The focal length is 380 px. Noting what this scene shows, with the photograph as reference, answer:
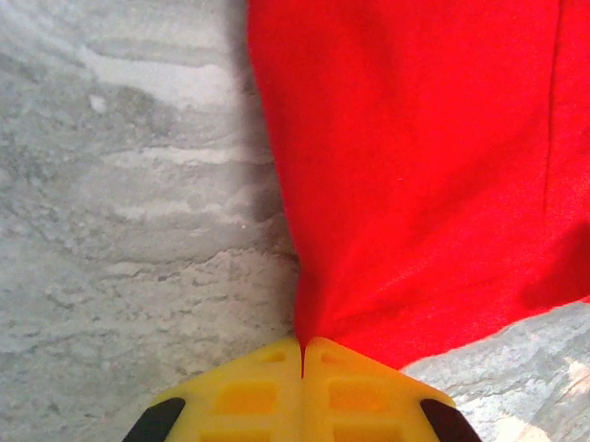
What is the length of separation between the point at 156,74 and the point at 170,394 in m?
0.056

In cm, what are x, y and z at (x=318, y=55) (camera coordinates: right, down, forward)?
(0.5, -3.4, 7.7)

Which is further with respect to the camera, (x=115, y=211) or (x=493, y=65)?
(x=493, y=65)

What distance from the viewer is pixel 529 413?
0.546 ft

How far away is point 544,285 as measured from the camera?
13.4 cm

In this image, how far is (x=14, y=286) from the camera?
6.4cm

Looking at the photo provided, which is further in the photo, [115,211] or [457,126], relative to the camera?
[457,126]

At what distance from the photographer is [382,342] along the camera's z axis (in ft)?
0.352

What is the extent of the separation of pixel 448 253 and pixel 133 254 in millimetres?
84

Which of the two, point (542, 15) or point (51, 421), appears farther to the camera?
point (542, 15)

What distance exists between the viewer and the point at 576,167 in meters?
0.122

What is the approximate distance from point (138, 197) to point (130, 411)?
0.153ft

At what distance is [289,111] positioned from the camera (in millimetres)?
79

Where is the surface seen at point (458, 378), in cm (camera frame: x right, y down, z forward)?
(5.8, 5.6, 13.3)

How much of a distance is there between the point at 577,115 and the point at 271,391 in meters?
0.124

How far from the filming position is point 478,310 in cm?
12.2

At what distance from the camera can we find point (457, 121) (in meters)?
0.099

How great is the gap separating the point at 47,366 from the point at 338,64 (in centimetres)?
8.3

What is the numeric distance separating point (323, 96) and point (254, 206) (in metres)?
0.028

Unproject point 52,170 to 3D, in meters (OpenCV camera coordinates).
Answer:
(-0.041, -0.009, 0.062)

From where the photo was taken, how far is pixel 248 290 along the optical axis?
8.6 centimetres
